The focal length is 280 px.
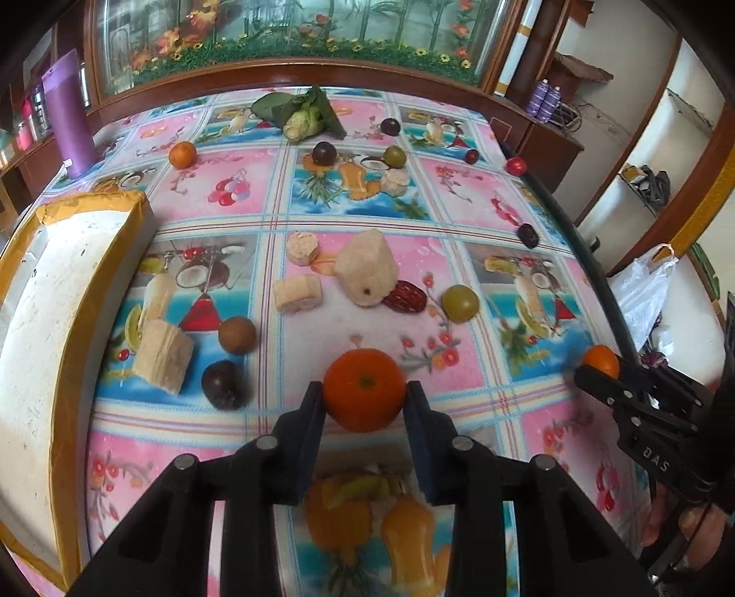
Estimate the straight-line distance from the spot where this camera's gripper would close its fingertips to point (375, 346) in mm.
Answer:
40

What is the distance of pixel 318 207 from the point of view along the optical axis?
0.724 feet

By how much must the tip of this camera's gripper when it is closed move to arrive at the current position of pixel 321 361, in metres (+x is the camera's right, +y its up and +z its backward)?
(-0.023, 0.009, -0.025)

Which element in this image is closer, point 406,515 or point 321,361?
point 406,515

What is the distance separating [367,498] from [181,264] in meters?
0.192

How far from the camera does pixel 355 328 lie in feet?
0.559

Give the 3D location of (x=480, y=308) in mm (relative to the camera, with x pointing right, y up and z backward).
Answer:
(87, 6, -196)

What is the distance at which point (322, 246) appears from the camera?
0.199m

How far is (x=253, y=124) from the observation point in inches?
11.89

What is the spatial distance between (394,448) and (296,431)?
0.076 meters

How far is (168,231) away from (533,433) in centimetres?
31.1

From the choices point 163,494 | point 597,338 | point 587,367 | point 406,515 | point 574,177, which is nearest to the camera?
point 163,494

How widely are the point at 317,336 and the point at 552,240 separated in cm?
29.1

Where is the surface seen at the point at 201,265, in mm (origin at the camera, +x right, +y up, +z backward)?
(-113, 36, -173)

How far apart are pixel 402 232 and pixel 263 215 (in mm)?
113

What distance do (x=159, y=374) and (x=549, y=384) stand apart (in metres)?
0.246

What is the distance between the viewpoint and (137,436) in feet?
0.363

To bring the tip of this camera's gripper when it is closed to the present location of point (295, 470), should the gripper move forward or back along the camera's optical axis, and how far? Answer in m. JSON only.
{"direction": "back", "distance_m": 0.063}

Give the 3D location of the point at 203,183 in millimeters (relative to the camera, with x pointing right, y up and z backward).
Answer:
(-155, 129, -220)

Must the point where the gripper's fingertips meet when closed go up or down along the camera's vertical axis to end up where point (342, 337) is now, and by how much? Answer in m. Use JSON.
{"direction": "up", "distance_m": 0.023}

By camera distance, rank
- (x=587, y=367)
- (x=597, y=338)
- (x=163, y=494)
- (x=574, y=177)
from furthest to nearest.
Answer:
(x=574, y=177) → (x=597, y=338) → (x=587, y=367) → (x=163, y=494)

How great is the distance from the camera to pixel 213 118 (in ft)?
0.982

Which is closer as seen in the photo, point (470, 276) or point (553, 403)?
point (553, 403)

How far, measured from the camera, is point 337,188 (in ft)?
0.786

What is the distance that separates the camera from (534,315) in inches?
7.98

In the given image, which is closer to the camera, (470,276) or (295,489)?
(295,489)

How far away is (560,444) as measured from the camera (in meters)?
0.149
